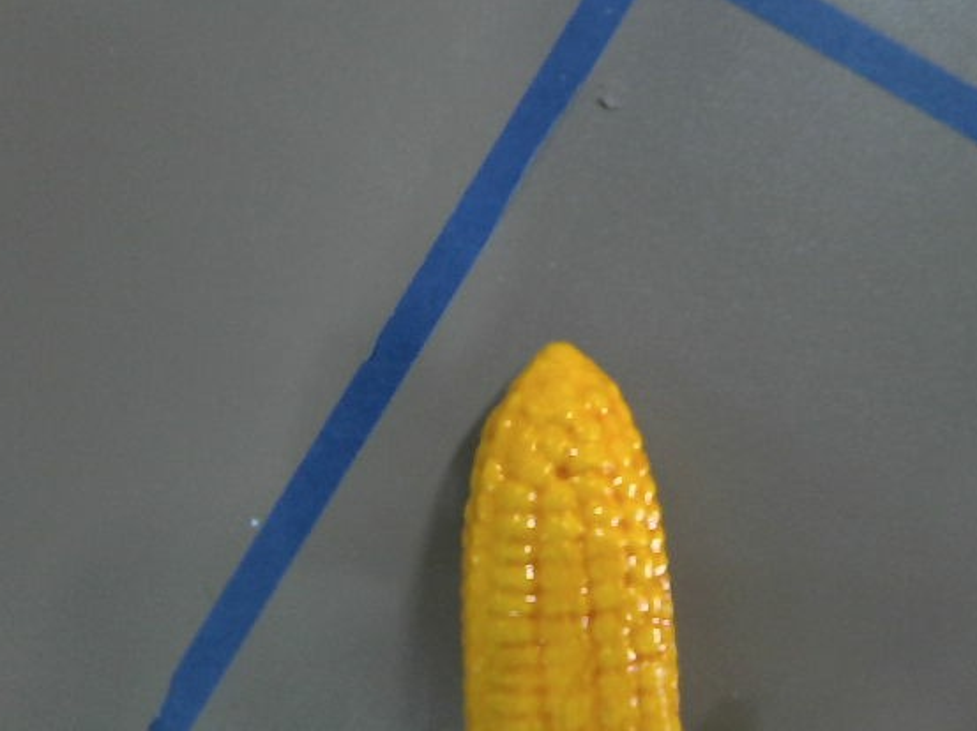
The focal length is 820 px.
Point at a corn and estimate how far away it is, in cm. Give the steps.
Position in the image: (569, 650)
Edges: (464, 541), (663, 535)
Size in the image = sqrt((663 - 464)^2 + (541 - 535)^2) = 199 px
Actual size ≈ 3.7 cm
Depth = focal length * actual size / size in the image = 820 * 3.7 / 199 = 15.2 cm
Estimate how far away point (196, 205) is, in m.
0.186
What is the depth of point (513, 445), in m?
0.151
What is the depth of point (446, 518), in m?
0.184
